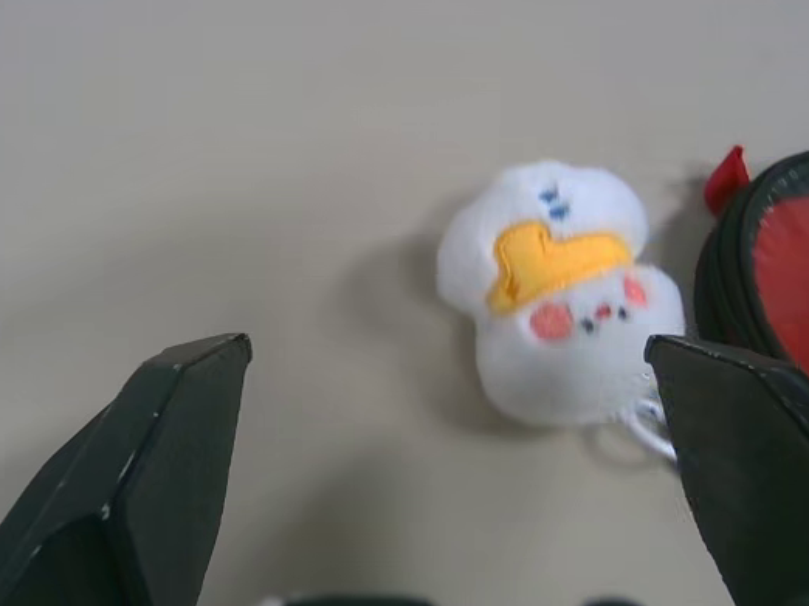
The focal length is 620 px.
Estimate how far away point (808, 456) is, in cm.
6.6
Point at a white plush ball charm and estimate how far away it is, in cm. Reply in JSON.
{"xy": [557, 292], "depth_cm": 13.8}
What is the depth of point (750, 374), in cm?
7.5
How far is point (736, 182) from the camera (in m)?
0.189
